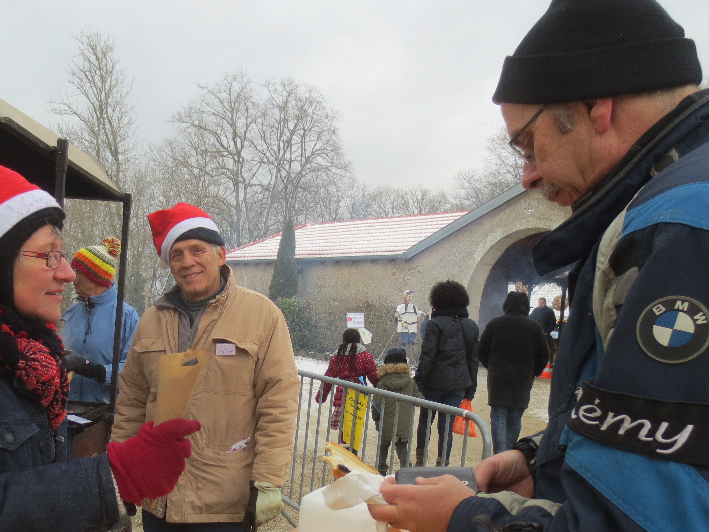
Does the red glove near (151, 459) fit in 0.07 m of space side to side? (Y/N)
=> N
